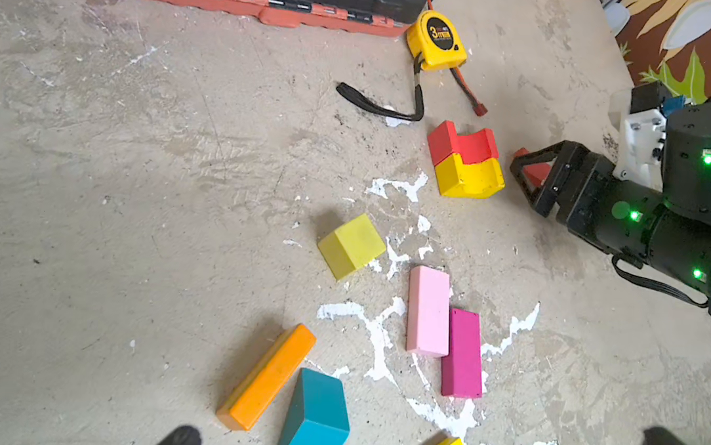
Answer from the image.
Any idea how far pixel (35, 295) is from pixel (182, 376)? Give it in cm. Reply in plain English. The actual distance between pixel (35, 295) and pixel (182, 376) is close to 8.0 cm.
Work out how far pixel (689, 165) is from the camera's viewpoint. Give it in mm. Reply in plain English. The depth of pixel (689, 165) is 253 mm.
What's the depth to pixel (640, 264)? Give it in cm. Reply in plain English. Pixel (640, 264) sits 33.3 cm from the camera.
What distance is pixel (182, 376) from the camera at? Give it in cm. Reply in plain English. The range from the camera to pixel (182, 376) is 26.3 cm.
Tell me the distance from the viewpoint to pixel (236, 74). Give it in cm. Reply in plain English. Pixel (236, 74) sits 33.9 cm from the camera.
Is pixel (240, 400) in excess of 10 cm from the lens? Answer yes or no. yes
